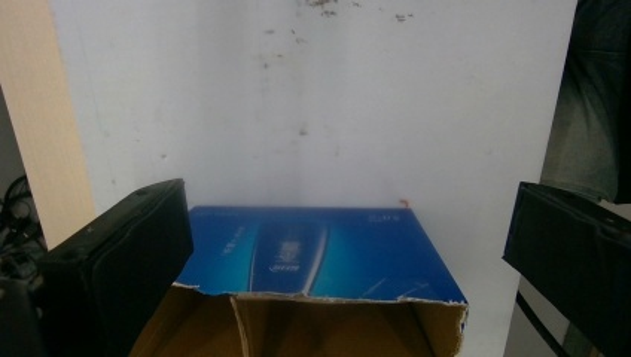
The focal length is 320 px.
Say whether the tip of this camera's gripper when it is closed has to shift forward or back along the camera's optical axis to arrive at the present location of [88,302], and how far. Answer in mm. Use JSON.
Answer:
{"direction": "back", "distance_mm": 56}

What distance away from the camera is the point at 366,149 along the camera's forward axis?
0.343 metres

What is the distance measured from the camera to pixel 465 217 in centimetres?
36.4

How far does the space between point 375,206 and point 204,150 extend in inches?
7.74

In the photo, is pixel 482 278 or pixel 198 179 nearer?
pixel 198 179

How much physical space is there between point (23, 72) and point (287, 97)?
0.940 ft

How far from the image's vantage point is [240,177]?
356 mm

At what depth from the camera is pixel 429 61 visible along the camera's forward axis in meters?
0.316

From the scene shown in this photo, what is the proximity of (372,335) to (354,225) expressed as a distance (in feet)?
0.342

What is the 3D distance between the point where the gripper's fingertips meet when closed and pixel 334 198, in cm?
24.8

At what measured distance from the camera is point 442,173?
0.349 meters

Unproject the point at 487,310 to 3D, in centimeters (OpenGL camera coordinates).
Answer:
(21.4, -16.4, -40.1)

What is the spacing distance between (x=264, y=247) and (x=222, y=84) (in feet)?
0.562

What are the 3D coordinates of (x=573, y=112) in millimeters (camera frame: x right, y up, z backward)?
(361, 93, -449)

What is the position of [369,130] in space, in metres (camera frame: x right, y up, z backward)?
(0.056, 0.051, -0.337)

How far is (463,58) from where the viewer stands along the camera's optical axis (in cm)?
31.4

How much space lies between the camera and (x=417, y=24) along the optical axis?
0.306m

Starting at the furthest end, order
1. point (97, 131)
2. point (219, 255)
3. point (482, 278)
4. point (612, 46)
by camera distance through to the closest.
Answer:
point (612, 46) → point (482, 278) → point (97, 131) → point (219, 255)

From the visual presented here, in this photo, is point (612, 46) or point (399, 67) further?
point (612, 46)

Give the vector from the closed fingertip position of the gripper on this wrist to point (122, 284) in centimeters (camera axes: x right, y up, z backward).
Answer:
(-5.0, -1.5, 4.7)

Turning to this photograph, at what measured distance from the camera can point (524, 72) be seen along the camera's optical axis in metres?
0.317

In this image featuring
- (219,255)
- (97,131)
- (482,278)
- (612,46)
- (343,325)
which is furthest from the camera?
(612,46)

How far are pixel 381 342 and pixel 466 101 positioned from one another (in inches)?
9.79

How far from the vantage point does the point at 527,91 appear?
0.322 meters

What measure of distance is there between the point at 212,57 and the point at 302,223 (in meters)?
0.188

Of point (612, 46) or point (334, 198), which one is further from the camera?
point (612, 46)

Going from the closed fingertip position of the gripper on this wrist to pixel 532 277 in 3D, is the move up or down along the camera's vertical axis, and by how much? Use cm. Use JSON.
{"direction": "down", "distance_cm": 1.9}
